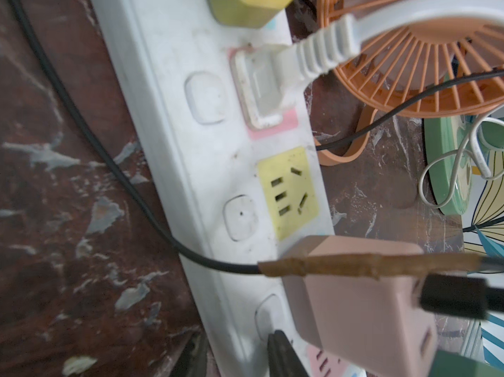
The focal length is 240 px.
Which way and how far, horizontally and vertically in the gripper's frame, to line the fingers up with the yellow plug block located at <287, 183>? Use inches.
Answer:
Go 0.9 inches to the right and 1.9 inches up.
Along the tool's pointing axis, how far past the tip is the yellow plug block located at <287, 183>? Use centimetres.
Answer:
Approximately 3.9 centimetres.
